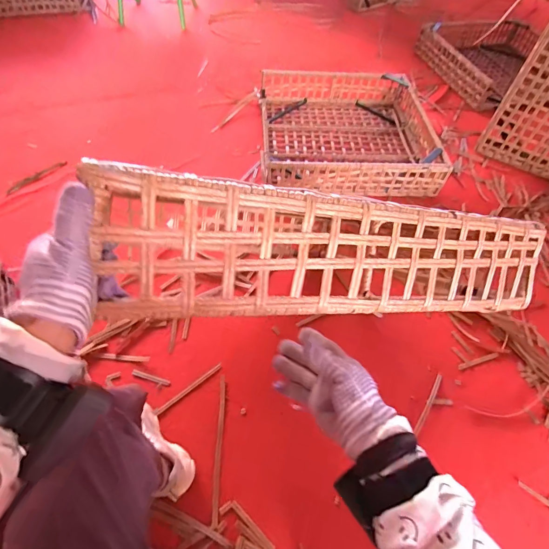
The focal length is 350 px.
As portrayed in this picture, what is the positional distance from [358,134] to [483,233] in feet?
3.873

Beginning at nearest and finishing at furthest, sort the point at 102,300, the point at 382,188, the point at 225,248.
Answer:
the point at 102,300 < the point at 225,248 < the point at 382,188

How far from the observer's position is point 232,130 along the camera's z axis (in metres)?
1.479

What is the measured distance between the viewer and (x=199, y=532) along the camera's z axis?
2.294 ft

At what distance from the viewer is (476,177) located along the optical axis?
1.398 metres

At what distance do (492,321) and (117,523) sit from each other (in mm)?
1037

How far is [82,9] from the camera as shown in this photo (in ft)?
6.872

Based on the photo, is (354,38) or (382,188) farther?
(354,38)

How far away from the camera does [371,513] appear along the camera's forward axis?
0.309 meters

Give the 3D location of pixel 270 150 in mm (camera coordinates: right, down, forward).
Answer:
(-18, -493, 1409)

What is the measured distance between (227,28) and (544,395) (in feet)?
7.548

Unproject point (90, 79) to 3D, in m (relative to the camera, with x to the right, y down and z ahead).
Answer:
(-0.840, -0.893, 1.615)

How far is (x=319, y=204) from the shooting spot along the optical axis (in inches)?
14.88

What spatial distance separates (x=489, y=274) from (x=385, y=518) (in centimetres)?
37.5

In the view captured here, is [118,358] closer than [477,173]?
Yes

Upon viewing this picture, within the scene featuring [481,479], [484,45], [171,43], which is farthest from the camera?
[484,45]

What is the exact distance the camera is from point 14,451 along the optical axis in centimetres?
23.3

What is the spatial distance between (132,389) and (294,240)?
0.424 meters

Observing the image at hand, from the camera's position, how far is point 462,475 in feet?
2.551

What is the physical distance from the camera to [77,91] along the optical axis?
1.533 metres

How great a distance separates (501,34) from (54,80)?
2428 millimetres

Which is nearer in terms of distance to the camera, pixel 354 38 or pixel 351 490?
pixel 351 490

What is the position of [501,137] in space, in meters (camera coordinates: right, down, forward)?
(0.911, -0.549, 1.415)
